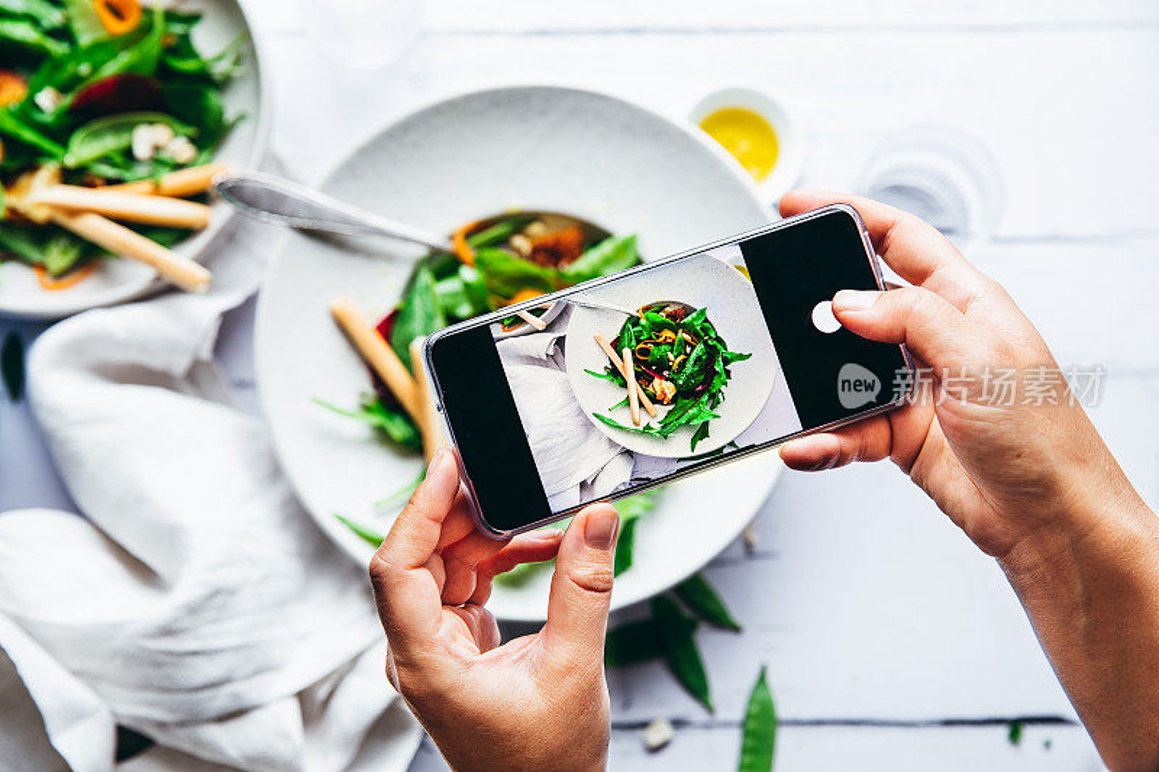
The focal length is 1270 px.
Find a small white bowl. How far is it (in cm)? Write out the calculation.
Position in the image: (778, 125)
Edge pixels: (723, 89), (800, 177)
Span in pixels = sqrt((800 - 723)**2 + (177 - 89)**2) = 117 px
Actual span ~ 5.8 cm
Distance = focal length * actual span / span in pixels = 1270 * 5.8 / 117 = 63.0 cm
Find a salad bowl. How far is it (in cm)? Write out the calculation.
Position in the image: (459, 190)
Edge pixels: (303, 503), (659, 116)
Span in pixels = sqrt((659 - 303)**2 + (503 - 116)**2) = 526 px
Actual span ~ 24.6 cm
Distance = focal length * actual span / span in pixels = 1270 * 24.6 / 526 = 59.4 cm
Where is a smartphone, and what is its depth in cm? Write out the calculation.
Position in the image: (680, 361)
Edge pixels: (449, 439), (880, 287)
Span in pixels = sqrt((880 - 449)**2 + (439 - 287)**2) = 457 px
Actual span ~ 17.5 cm
Distance = focal length * actual span / span in pixels = 1270 * 17.5 / 457 = 48.6 cm
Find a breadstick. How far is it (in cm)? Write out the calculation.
Position in the image: (125, 206)
Edge pixels: (31, 193), (207, 217)
Span in pixels = sqrt((207 - 31)**2 + (217 - 193)**2) = 178 px
Actual span ~ 8.3 cm
Distance = focal length * actual span / span in pixels = 1270 * 8.3 / 178 = 59.2 cm
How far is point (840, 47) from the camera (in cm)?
64.4
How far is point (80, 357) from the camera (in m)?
0.593
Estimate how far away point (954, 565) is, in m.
0.639
